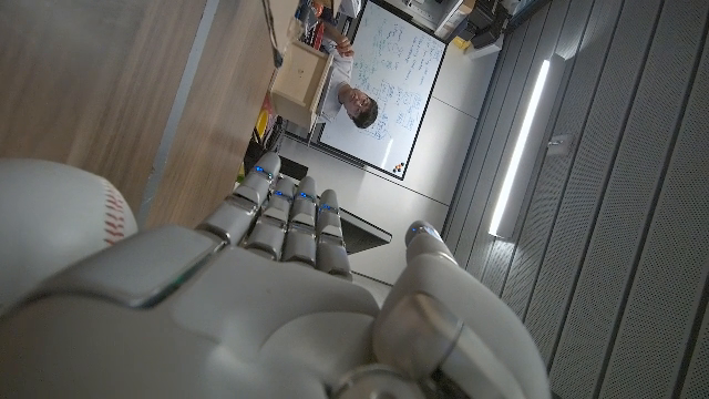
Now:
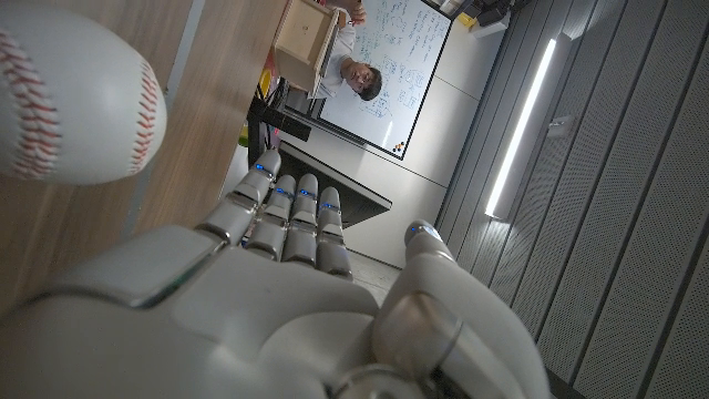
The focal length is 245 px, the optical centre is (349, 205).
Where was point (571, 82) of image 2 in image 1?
[567, 101]
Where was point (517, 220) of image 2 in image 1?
[522, 239]
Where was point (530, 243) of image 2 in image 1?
[536, 262]
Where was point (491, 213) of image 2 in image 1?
[494, 232]
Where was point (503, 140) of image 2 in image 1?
[503, 158]
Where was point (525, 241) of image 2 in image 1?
[531, 260]
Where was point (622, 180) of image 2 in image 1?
[626, 199]
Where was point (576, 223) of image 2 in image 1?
[583, 243]
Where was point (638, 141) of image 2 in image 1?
[640, 159]
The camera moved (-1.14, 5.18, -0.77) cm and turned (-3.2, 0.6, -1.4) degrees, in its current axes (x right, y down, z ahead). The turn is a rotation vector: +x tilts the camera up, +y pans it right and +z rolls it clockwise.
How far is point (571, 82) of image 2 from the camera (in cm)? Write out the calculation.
In image 1: (567, 101)
Lens distortion: small, but non-square pixels can throw off triangulation
Depth ~ 159.5 cm
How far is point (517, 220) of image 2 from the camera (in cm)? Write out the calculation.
In image 1: (522, 239)
Lens distortion: small
Corrected for the turn = (522, 239) rotated by (3.2, -0.6, 1.4) degrees = (516, 229)
Disparity in y = 229 - 220 = 9 px, too small to triangulate
Depth ~ 165.5 cm
